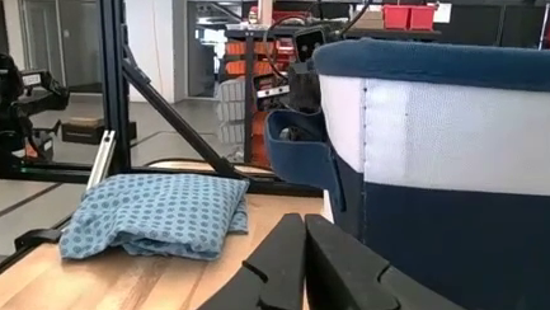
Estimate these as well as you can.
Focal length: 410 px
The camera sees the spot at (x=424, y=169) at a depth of 13 cm.
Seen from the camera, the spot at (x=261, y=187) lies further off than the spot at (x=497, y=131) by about 63 cm.
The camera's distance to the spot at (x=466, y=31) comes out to 369 cm.
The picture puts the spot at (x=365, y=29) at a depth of 205 cm.
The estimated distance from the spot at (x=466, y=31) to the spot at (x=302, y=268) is 415 cm.
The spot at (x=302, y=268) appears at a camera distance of 7 cm.
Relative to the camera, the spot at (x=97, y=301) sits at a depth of 41 cm.
